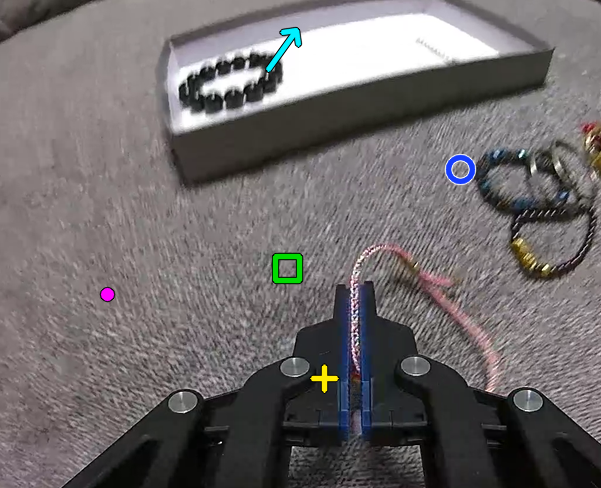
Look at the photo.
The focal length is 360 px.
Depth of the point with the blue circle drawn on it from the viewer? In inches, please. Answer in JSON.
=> {"answer_in": 7.0}
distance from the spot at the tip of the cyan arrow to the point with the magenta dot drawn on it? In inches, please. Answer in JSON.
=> {"answer_in": 11.6}
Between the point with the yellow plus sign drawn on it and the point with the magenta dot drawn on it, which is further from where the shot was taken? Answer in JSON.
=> {"answer": "point with the magenta dot drawn on it"}
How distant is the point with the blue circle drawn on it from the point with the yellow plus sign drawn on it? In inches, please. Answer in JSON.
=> {"answer_in": 5.8}
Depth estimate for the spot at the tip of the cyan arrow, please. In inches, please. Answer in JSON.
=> {"answer_in": 12.4}
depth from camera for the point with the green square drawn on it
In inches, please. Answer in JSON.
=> {"answer_in": 6.1}
